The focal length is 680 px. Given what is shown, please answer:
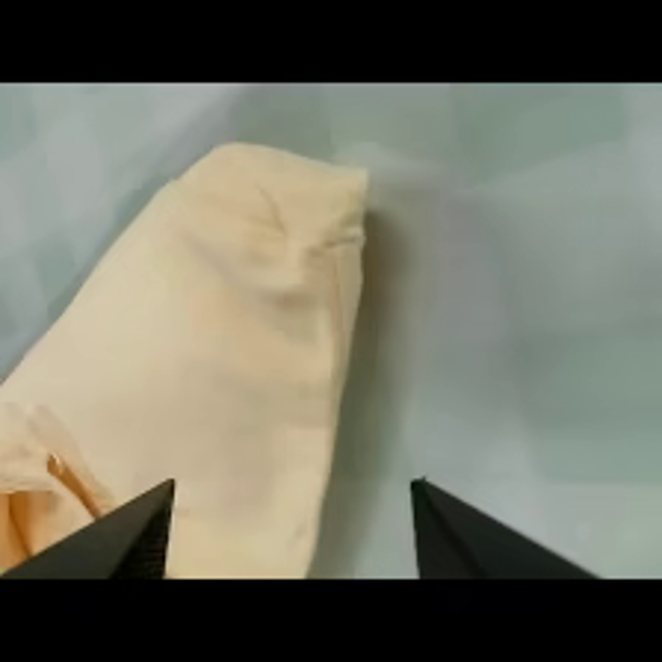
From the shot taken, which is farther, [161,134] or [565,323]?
[161,134]

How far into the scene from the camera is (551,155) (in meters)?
0.167

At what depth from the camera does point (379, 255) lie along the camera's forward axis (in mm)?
206

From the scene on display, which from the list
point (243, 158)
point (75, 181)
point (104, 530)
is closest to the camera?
point (104, 530)

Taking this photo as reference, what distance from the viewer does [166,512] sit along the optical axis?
18.5 cm

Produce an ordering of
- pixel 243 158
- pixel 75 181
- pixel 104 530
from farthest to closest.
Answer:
pixel 75 181 → pixel 243 158 → pixel 104 530

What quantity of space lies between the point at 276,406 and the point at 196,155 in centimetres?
9.4

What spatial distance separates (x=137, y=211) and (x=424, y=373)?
142 mm

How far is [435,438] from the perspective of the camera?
206 mm

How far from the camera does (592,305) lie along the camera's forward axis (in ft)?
0.549

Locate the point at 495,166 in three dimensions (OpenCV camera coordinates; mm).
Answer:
(54, -52, 177)

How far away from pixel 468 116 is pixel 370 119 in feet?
0.097

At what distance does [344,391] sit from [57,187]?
0.558 ft

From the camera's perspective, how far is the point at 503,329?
183mm

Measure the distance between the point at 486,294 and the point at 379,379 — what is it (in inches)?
1.83

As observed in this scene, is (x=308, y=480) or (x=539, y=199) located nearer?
(x=539, y=199)

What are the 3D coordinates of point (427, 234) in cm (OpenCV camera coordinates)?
(4.0, -3.8, 19.2)

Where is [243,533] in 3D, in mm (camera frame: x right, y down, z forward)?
(-17, 64, 261)

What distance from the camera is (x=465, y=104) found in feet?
0.586

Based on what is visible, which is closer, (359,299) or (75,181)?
(359,299)

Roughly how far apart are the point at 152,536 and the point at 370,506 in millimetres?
87

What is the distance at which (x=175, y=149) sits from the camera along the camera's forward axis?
0.814 feet

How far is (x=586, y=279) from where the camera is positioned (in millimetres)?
167
